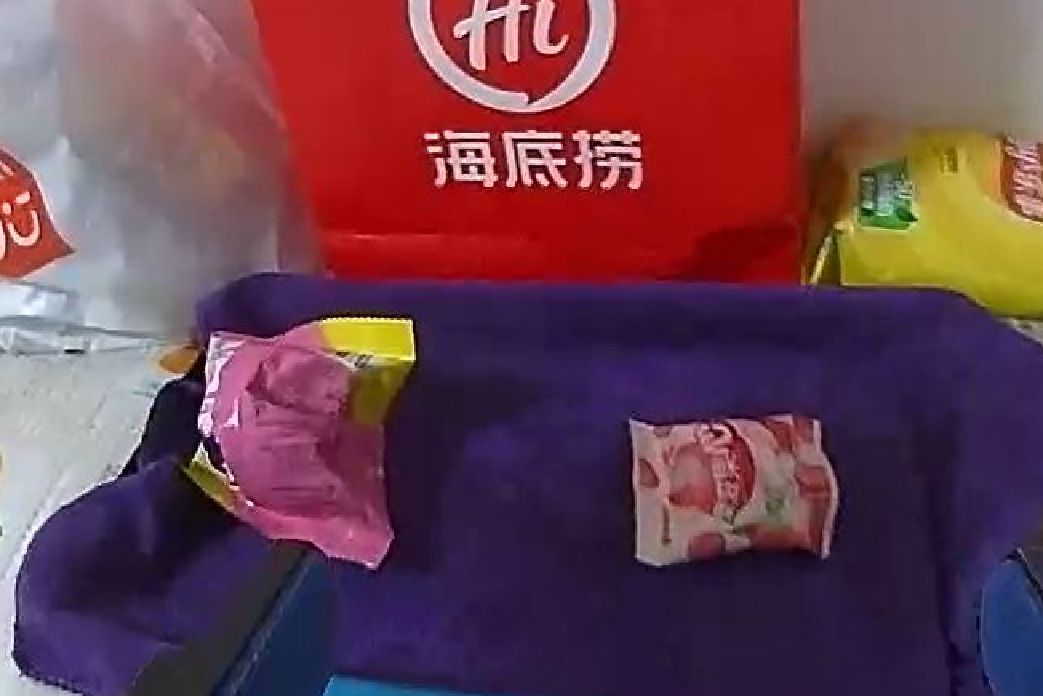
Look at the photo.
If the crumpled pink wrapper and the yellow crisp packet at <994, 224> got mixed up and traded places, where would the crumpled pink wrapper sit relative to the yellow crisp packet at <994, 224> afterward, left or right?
Right

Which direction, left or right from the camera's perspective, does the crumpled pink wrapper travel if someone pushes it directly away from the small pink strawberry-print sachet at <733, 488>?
Left

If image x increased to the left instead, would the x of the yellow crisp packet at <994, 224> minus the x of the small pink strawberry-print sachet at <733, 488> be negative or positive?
Negative

